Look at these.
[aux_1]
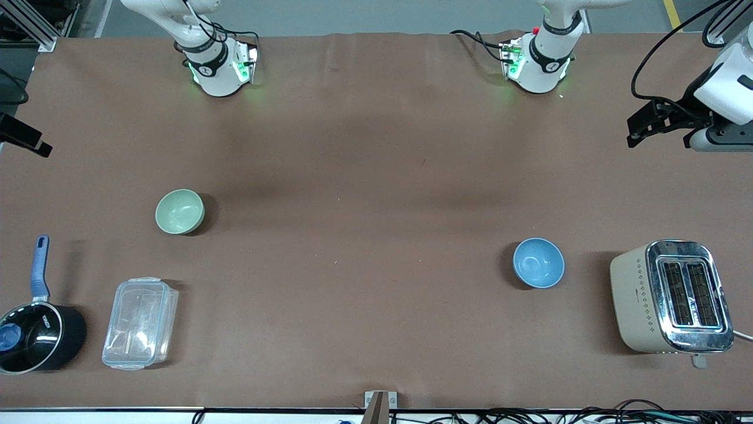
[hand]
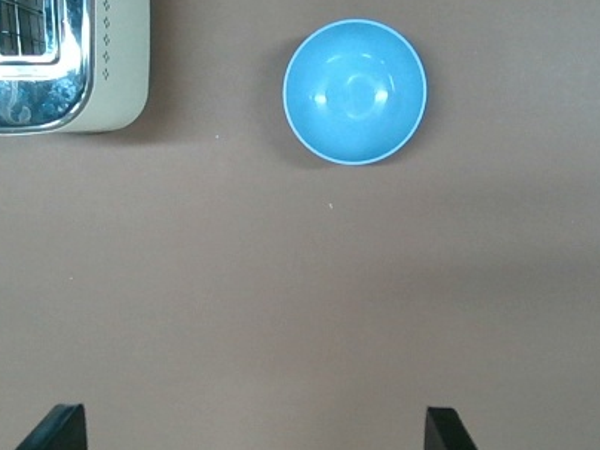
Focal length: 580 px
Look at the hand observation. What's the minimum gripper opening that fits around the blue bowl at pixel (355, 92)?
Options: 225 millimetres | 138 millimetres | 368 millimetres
138 millimetres
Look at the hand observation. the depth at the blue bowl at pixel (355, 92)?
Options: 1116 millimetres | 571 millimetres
571 millimetres
